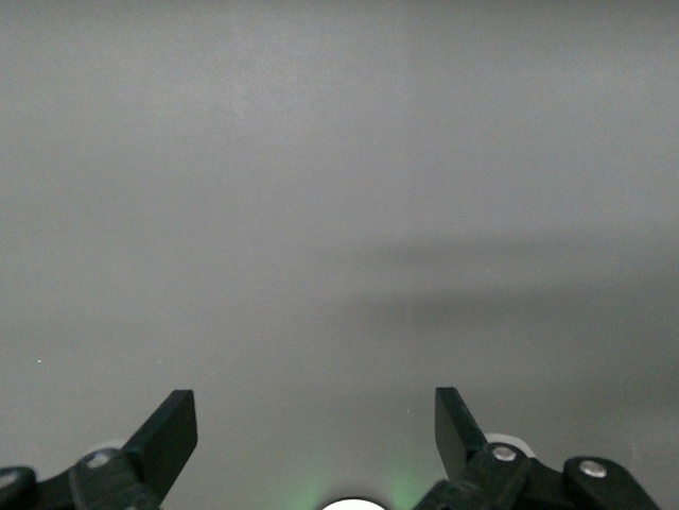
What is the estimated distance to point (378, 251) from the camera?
1.882 ft

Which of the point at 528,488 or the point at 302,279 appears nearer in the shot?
the point at 528,488

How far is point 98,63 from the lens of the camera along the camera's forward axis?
52.0cm

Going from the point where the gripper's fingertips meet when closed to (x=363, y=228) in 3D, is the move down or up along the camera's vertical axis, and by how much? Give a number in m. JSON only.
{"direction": "up", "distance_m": 0.104}

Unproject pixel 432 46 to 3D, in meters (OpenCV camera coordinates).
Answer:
(0.111, -0.263, 0.505)

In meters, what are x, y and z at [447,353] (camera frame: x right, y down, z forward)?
(0.155, 0.139, 0.610)

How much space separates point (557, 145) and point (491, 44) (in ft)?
0.503

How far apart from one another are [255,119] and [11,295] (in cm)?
45.1

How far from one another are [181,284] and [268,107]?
276mm

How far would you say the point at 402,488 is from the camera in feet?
2.216

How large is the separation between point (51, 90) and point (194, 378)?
44.2cm

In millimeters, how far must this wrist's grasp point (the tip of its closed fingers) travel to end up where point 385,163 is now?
428

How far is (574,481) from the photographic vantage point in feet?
0.309

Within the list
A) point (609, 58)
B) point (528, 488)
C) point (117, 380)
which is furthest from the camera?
point (117, 380)

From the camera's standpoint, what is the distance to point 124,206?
0.566m

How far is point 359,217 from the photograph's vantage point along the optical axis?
1.844ft

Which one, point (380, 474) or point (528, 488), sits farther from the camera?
point (380, 474)

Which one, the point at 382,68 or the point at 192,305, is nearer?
the point at 382,68

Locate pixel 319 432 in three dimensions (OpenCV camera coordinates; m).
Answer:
(-0.036, 0.275, 0.652)

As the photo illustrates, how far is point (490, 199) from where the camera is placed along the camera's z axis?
21.69 inches

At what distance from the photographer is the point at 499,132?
52.9 centimetres

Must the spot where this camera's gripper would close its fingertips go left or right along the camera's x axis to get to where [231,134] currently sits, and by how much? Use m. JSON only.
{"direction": "left", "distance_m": 0.135}

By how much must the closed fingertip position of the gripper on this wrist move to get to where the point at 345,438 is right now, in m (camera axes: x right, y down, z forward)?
(0.014, 0.222, 0.489)

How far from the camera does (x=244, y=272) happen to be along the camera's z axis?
58.7 cm

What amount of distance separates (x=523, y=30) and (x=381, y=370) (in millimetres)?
491

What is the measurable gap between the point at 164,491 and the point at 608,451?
2.437 ft

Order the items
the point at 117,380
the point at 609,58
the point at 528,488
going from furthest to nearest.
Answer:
the point at 117,380 → the point at 609,58 → the point at 528,488
